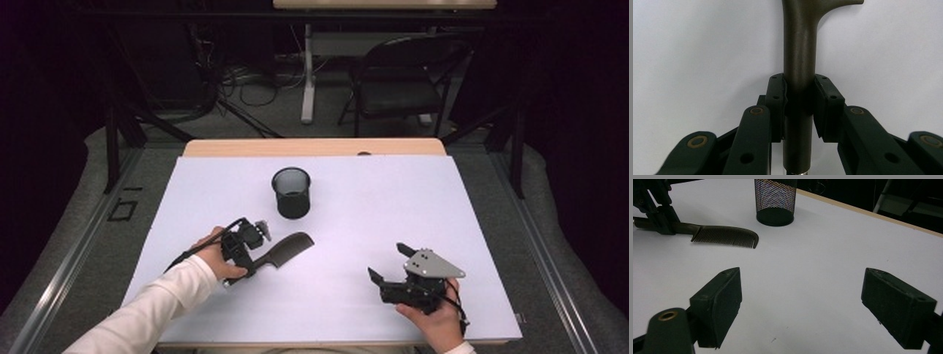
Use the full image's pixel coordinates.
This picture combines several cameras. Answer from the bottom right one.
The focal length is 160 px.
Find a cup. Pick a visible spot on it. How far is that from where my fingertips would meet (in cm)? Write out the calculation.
Where the fingertips would meet: at (800, 275), depth ~ 11.2 cm
Cup: at (775, 201), depth ~ 29.1 cm
Ahead = object depth - fingertip depth = 29.1 - 11.2 = 17.9 cm
Right of the fingertips ~ -3.2 cm
Down from the fingertips ~ -12.6 cm
Straight-line distance = sqrt(ahead**2 + right**2 + down**2) = sqrt(17.9**2 + (-3.2)**2 + (-12.6)**2) = 22.1 cm
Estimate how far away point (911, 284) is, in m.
0.228
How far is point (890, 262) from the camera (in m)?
0.262
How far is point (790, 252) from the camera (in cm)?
26.5
